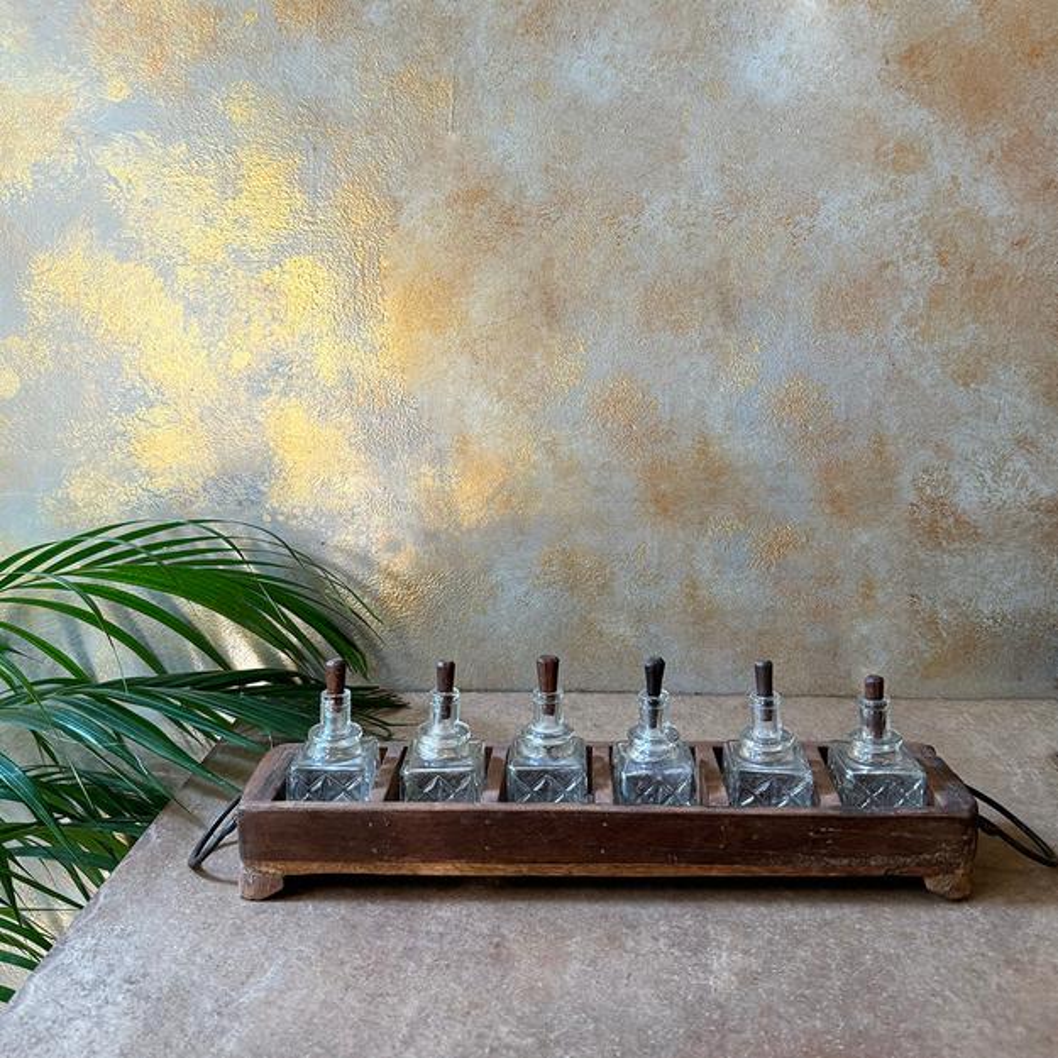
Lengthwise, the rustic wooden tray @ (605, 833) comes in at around 50.6 cm.
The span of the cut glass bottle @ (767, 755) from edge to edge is 5.6 cm.
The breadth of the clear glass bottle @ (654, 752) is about 5.5 cm.
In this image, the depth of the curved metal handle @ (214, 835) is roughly 125.6 cm.
